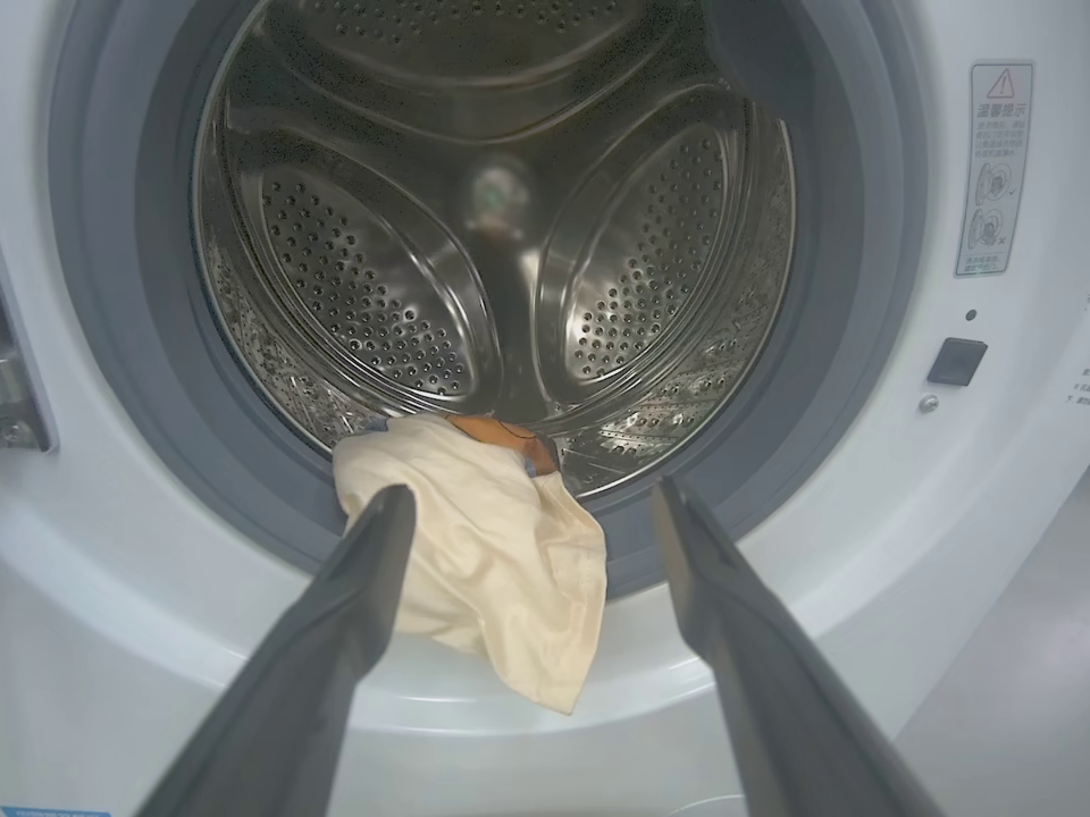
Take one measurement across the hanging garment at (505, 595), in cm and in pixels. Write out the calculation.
Real size: about 18.1 cm
Opposite edges: (426, 415), (556, 711)
Apparent size = sqrt((556 - 426)^2 + (711 - 415)^2) = 323 px
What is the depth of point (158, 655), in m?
0.267
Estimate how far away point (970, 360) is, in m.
0.255
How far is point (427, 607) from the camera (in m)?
0.268
